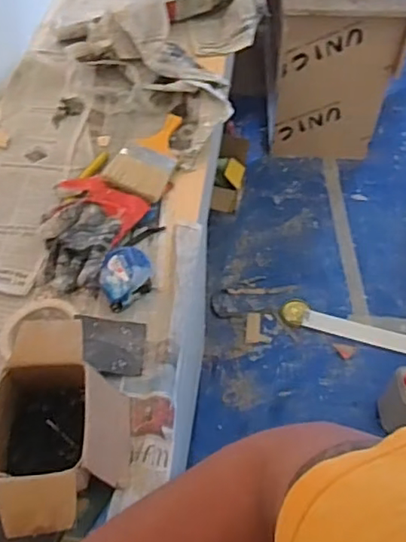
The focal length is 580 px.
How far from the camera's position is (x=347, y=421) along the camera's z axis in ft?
5.114

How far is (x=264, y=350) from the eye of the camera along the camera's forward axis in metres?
1.689

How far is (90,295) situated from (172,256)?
0.132 metres

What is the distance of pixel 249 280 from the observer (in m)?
1.825

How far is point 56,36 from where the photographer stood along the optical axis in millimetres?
1161

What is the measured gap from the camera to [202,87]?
3.399 ft

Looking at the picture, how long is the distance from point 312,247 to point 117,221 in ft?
3.728

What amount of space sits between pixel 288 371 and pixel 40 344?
1093 millimetres

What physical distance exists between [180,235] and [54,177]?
0.797ft

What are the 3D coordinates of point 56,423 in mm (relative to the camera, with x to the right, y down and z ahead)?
(-171, 176, 671)

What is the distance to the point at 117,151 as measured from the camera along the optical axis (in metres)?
0.981

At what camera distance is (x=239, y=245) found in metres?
1.904

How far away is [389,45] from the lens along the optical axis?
1.792 meters

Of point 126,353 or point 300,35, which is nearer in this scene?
point 126,353

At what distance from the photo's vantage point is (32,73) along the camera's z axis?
107.9 cm

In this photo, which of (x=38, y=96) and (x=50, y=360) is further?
(x=38, y=96)

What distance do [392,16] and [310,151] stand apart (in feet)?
1.772

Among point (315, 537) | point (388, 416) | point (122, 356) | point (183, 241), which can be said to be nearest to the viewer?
point (315, 537)

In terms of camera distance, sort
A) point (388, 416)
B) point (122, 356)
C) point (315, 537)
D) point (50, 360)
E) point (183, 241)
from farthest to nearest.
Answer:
point (388, 416)
point (183, 241)
point (122, 356)
point (50, 360)
point (315, 537)

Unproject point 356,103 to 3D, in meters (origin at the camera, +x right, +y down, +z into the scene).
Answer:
(0.518, -0.567, 1.992)

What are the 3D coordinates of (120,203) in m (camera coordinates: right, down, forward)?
(-0.130, -0.105, 0.898)

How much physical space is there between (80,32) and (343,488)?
3.522 ft

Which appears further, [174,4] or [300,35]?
[300,35]
